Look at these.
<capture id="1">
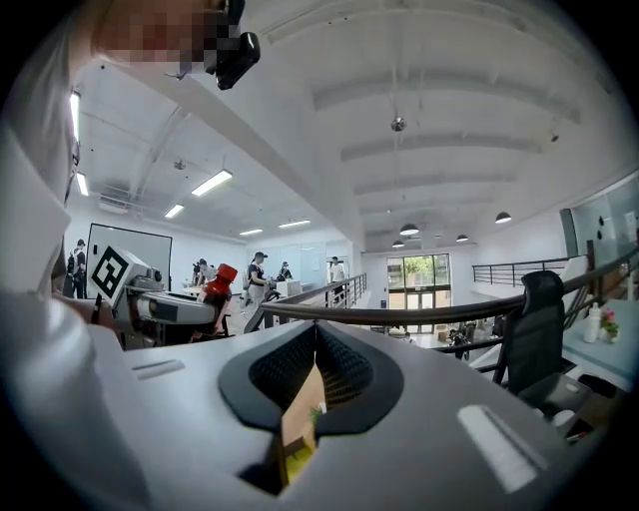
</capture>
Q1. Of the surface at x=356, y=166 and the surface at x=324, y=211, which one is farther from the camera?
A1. That's the surface at x=356, y=166.

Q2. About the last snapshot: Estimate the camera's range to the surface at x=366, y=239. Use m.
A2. About 6.68 m.

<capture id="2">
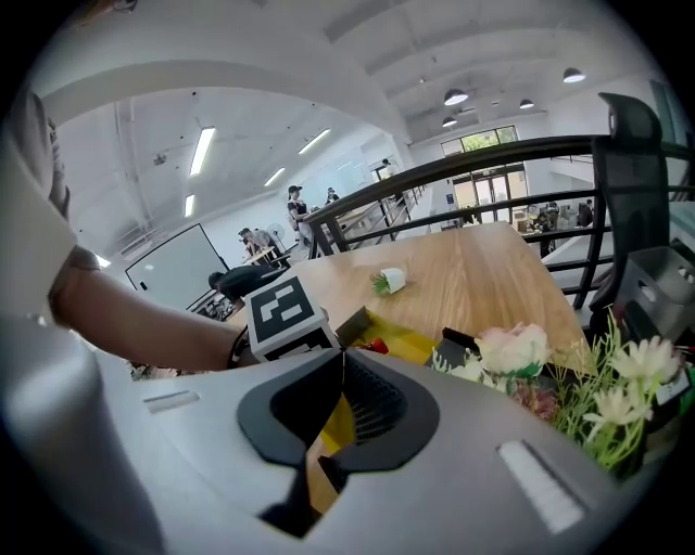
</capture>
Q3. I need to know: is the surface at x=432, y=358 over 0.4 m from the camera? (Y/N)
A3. N.

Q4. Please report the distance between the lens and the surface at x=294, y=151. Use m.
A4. I'd say 4.35 m.

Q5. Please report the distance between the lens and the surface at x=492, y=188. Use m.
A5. Its depth is about 4.56 m.

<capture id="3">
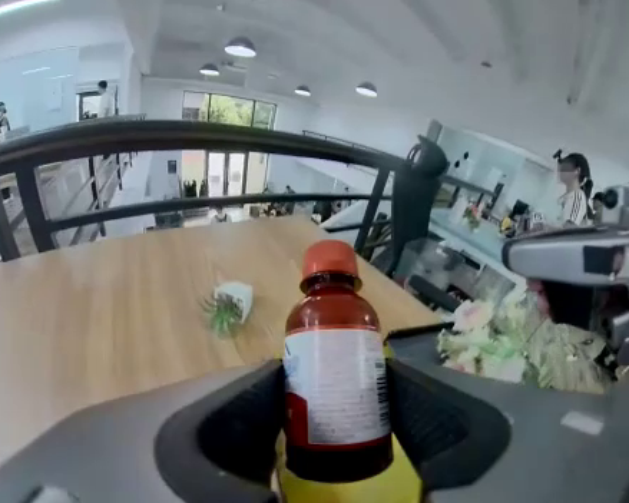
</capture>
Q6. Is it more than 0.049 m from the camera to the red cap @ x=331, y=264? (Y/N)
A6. Y.

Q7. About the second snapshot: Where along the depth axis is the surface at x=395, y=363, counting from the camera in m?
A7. 0.08 m or so.

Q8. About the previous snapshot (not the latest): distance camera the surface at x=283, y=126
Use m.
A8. 3.18 m or so.

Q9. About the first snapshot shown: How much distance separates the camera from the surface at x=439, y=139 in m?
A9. 2.19 m, roughly.

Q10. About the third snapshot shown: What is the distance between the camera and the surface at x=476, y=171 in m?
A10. The camera is 4.29 m from the surface at x=476, y=171.

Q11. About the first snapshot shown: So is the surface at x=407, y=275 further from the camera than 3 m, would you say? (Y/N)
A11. Y.

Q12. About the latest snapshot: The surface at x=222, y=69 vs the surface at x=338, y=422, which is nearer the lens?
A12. The surface at x=338, y=422 is nearer.

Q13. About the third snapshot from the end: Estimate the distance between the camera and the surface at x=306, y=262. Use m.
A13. 5.52 m, roughly.

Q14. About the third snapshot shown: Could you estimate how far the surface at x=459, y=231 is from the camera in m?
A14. Roughly 1.10 m.

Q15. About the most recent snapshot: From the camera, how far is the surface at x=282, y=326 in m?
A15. Estimated at 0.35 m.

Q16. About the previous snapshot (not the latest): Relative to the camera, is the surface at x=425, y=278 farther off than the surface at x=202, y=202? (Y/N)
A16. N.

